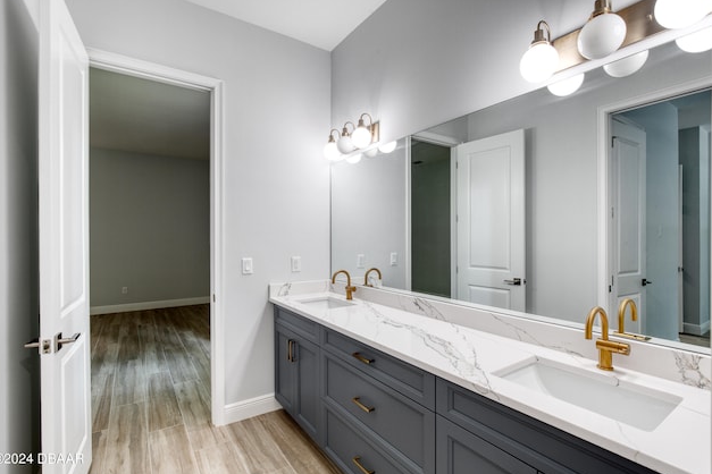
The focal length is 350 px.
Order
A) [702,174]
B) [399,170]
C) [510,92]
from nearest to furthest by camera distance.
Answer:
[702,174] < [510,92] < [399,170]

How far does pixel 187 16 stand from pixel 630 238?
2.68 meters

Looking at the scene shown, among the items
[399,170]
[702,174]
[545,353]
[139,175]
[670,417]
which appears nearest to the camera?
[670,417]

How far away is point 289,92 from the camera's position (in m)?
2.64

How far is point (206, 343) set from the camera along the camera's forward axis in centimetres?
415

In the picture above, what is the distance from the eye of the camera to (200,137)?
17.4ft

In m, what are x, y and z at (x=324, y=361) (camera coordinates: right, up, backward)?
(-0.17, -0.68, -1.91)

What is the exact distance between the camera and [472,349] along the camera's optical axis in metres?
1.38

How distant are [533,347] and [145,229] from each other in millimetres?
6470

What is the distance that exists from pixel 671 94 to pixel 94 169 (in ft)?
22.8

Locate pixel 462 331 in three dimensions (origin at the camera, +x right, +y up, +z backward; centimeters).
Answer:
(51, -45, -166)

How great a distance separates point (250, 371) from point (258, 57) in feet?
7.35

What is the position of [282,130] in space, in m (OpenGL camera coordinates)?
(-0.55, 0.79, -2.60)

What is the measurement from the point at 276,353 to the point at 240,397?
0.37m

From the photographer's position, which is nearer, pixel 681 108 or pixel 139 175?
pixel 681 108

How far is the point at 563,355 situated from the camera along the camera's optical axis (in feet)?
4.30

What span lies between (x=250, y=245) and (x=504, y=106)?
1780 millimetres

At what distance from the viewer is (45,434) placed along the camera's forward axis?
4.07 feet

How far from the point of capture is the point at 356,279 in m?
2.60

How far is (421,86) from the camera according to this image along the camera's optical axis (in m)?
2.06

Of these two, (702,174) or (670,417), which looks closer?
(670,417)

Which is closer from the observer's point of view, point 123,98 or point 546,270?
point 546,270

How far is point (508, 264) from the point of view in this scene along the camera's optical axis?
162cm
